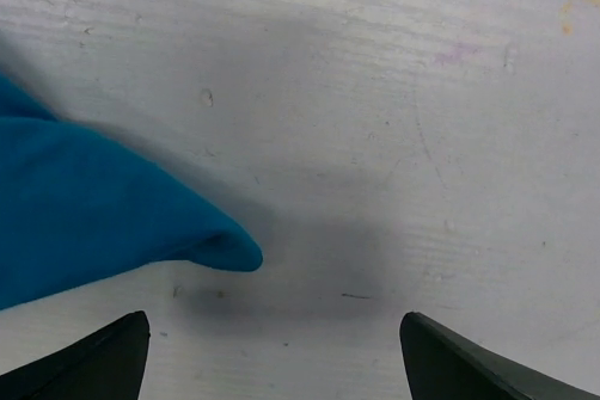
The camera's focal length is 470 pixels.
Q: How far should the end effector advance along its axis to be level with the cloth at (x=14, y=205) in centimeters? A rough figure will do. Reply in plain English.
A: Ignoring sideways offset, the cloth is ahead of the fingertips along the approach axis by 2 cm.
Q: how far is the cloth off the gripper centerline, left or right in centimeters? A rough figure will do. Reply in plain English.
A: The lateral offset of the cloth from the gripper fingertips is 8 cm left.
